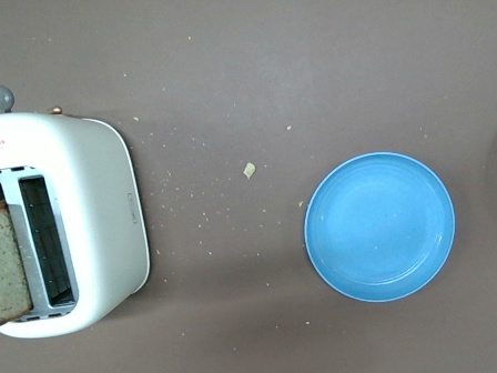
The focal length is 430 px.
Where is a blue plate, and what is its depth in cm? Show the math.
Location: (379, 219)
Endpoints: (305, 227), (454, 227)
Size in the image = 454 − 305 = 149 px
Physical size ≈ 19.8 cm
Depth = focal length × physical size ÷ size in the image = 430 × 19.8 ÷ 149 = 57.1 cm
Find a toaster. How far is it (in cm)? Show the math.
Location: (60, 169)
Endpoints: (23, 112), (73, 330)
Size in the image = √((73 − 23)² + (330 − 112)²) = 224 px
Physical size ≈ 21.5 cm
Depth = focal length × physical size ÷ size in the image = 430 × 21.5 ÷ 224 = 41.3 cm
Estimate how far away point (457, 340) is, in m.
0.618
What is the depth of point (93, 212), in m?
0.427
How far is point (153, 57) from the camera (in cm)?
53.5
